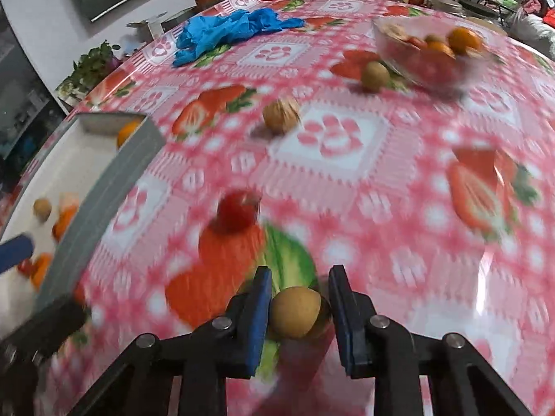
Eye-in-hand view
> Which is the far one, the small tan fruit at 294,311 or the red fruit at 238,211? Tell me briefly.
It would be the red fruit.
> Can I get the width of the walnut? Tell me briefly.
It's about 2.6cm across.
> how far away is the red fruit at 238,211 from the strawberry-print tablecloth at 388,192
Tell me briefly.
Roughly 9.1cm.
